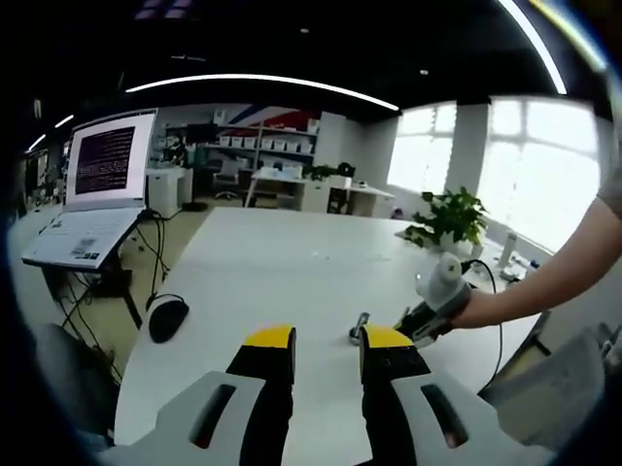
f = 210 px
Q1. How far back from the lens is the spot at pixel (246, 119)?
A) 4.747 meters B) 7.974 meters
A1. A

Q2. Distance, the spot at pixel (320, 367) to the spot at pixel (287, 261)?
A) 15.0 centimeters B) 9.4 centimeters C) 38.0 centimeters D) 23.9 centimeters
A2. C

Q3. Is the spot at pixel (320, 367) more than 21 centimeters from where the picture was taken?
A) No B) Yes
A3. B

